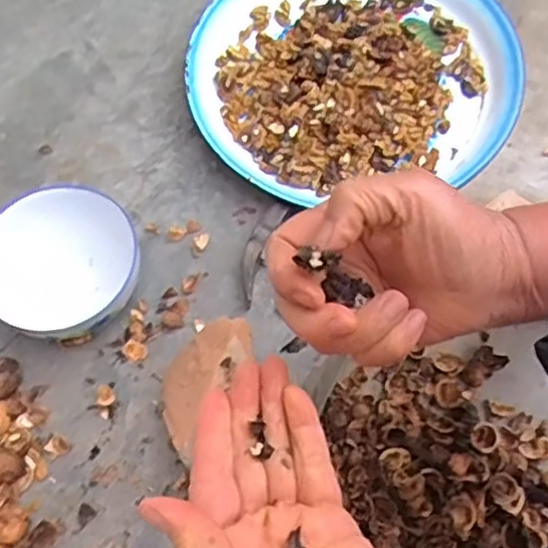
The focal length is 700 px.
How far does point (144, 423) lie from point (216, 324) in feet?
0.36

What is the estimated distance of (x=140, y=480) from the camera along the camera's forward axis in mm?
611

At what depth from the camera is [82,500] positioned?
607 millimetres

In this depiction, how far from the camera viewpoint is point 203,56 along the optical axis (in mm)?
764

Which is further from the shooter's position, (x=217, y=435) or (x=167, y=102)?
(x=167, y=102)

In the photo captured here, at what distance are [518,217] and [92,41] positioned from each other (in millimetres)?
642

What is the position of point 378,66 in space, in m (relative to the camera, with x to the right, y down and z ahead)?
(0.111, -0.219, 0.731)

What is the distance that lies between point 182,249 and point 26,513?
0.886 feet

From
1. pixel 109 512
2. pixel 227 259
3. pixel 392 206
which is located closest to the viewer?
pixel 392 206

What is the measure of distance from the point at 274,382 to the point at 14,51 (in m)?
0.65

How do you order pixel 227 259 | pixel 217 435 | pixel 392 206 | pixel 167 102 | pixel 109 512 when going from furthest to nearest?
1. pixel 167 102
2. pixel 227 259
3. pixel 109 512
4. pixel 217 435
5. pixel 392 206

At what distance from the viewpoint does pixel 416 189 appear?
301mm

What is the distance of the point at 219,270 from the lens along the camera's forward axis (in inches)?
27.09

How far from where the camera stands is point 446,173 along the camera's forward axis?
723 mm

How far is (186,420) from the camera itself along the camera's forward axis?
58.2 centimetres

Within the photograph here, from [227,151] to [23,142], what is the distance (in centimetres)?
22.9

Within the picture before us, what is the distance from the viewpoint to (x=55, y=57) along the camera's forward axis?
0.82 m

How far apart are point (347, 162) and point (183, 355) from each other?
0.831 ft

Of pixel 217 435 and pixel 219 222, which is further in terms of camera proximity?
pixel 219 222

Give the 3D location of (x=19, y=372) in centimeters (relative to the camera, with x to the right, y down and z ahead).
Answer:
(-23.0, 8.9, 65.0)

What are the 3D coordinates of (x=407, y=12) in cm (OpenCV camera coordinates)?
(15.4, -30.0, 79.1)

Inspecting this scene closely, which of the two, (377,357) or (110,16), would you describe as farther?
(110,16)

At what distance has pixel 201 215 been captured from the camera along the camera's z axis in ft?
2.32
